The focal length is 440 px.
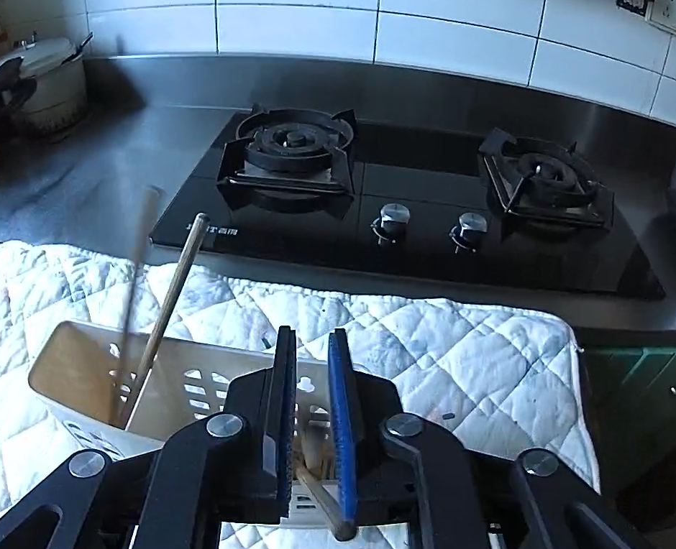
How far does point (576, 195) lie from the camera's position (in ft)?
2.066

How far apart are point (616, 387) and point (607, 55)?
2.147ft

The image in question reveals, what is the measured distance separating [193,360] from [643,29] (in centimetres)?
100.6

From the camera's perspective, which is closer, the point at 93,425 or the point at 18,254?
the point at 93,425

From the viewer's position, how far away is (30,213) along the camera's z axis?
1.888ft

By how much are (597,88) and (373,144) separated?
1.717 ft

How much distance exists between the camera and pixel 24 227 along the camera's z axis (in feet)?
1.812

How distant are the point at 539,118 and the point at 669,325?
0.518 m

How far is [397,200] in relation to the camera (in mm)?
658

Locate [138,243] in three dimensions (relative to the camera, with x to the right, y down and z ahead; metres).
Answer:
(-0.264, -0.038, 0.547)

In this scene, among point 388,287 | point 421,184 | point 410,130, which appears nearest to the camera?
point 388,287

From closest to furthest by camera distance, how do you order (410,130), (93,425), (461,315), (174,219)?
(93,425)
(461,315)
(174,219)
(410,130)

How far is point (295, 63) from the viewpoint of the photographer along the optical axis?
0.805 metres

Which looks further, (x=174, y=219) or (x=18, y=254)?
(x=174, y=219)

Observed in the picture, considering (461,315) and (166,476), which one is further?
(461,315)

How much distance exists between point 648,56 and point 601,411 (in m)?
0.728

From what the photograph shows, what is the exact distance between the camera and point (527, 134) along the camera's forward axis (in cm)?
84.8

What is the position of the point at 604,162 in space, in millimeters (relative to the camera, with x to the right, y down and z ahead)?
(592, -228, 827)

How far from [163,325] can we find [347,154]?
18.93 inches

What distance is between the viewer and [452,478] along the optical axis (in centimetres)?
7.0

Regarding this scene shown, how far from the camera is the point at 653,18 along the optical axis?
636mm

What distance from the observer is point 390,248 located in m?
0.576

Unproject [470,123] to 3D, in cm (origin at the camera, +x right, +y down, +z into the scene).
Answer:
(27.9, -30.5, 85.1)
